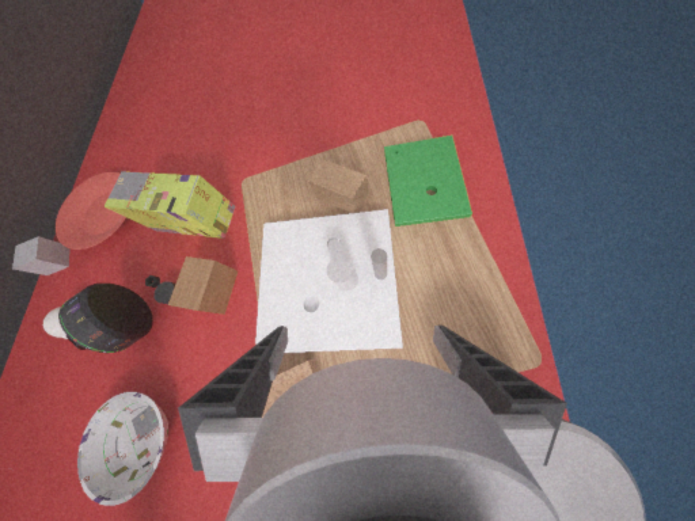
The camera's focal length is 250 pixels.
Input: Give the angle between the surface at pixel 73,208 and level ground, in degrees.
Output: 26°
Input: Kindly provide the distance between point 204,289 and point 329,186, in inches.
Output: 8 in
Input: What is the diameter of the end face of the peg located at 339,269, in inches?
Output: 1 in
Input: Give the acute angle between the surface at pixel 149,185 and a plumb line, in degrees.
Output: 90°
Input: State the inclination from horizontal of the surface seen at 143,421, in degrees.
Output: 0°
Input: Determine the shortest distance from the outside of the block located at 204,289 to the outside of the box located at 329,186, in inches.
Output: 6 in
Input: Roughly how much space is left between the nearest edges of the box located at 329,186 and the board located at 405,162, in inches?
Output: 1 in
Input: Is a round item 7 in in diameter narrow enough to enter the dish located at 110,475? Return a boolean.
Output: False
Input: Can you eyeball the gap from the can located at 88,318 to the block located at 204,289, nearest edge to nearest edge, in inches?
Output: 2 in
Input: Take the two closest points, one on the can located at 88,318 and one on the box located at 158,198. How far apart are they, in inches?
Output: 4 in
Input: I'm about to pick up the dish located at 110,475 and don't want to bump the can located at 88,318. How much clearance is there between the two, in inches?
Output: 2 in
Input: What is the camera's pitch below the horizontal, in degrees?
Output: 70°
